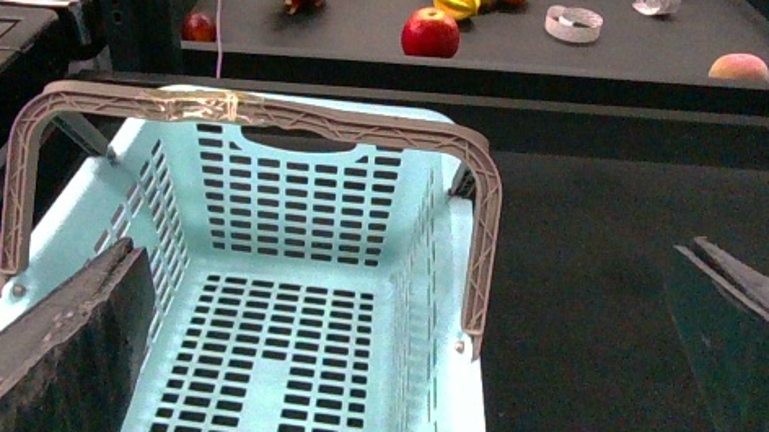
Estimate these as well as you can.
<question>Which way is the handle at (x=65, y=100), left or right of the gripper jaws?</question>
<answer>Going by the photo, left.</answer>
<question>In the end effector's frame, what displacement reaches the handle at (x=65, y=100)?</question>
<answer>The gripper should go 17.4 cm to the left, 10.8 cm down and 26.6 cm forward.</answer>
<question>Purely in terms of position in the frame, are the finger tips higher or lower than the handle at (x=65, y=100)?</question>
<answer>In the frame, the finger tips appear lower than the handle at (x=65, y=100).</answer>
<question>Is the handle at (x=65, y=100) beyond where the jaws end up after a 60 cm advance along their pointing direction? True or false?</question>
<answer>False.</answer>
